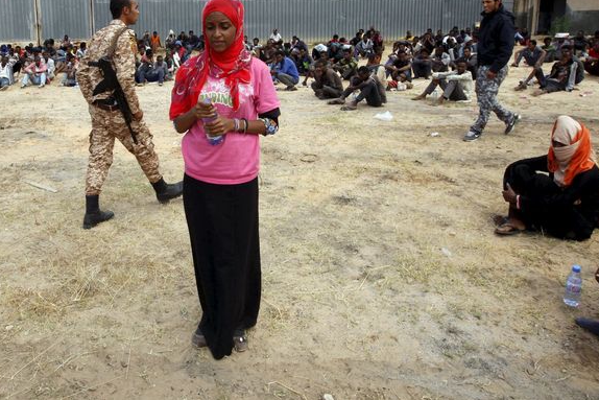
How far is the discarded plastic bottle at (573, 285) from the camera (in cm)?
308.4
